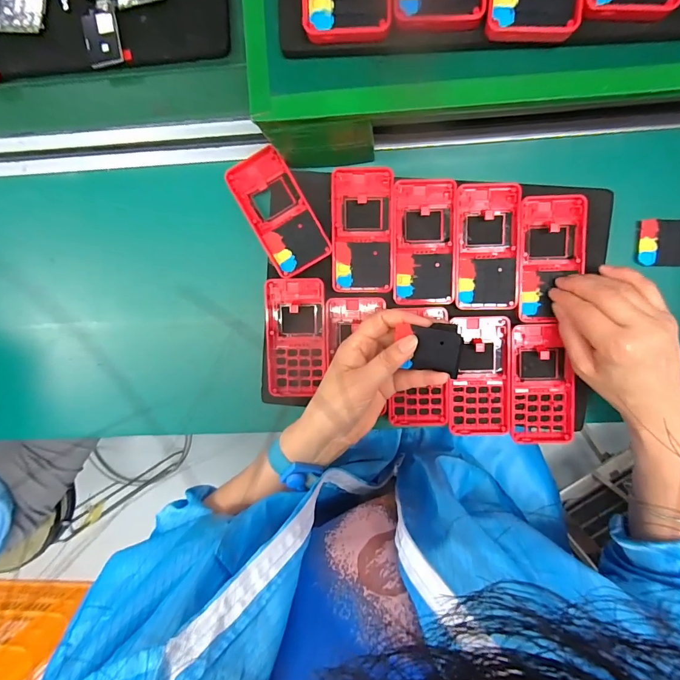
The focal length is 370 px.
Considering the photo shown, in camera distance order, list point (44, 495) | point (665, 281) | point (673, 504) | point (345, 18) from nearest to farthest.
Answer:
1. point (345, 18)
2. point (673, 504)
3. point (665, 281)
4. point (44, 495)

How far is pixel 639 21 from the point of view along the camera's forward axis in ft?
0.770

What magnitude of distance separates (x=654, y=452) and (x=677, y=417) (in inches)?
1.39

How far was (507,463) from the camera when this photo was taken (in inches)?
17.83

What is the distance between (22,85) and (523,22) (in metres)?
0.524

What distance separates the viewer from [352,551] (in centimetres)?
27.5

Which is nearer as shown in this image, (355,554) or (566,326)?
(355,554)

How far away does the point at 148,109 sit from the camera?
0.445m

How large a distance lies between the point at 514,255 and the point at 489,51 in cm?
17.1

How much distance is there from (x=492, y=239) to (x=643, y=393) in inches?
7.56

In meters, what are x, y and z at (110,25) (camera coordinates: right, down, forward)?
(-0.240, -0.334, 0.406)

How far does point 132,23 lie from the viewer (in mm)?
406

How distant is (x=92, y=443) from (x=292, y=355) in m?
0.638

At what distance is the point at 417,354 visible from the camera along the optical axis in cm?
31.3

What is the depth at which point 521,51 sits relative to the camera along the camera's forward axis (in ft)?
0.832

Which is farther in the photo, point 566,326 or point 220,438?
point 220,438

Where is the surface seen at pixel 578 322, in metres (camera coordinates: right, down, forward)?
(0.211, -0.015, 0.306)

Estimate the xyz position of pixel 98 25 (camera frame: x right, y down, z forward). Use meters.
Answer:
(-0.251, -0.330, 0.403)

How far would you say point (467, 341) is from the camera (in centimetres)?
36.9

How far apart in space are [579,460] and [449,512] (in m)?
1.081

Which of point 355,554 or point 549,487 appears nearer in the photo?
point 355,554

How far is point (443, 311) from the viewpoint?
1.181 ft

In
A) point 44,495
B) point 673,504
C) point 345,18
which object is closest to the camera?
point 345,18
